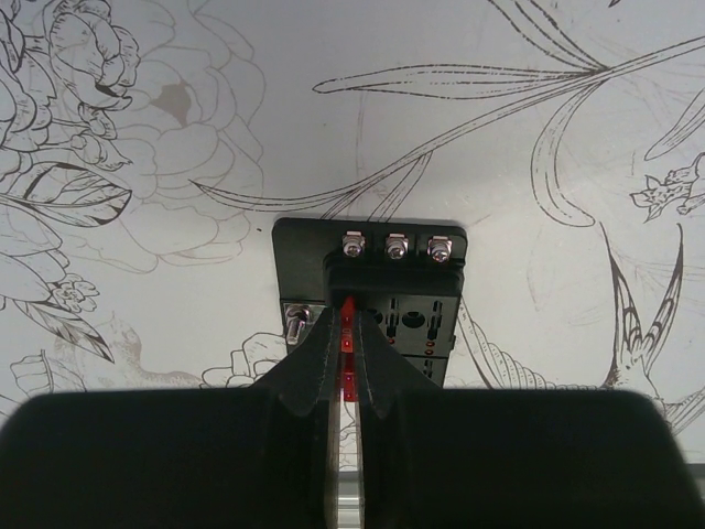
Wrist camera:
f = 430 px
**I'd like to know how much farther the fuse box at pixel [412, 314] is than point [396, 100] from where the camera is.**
2.6cm

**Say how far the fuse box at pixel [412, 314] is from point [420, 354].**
2.0cm

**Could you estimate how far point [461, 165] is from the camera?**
14.0cm

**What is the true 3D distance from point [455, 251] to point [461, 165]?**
3.2cm

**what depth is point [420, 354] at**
16.5cm

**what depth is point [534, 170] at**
13.9cm

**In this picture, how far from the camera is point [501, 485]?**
3.0cm

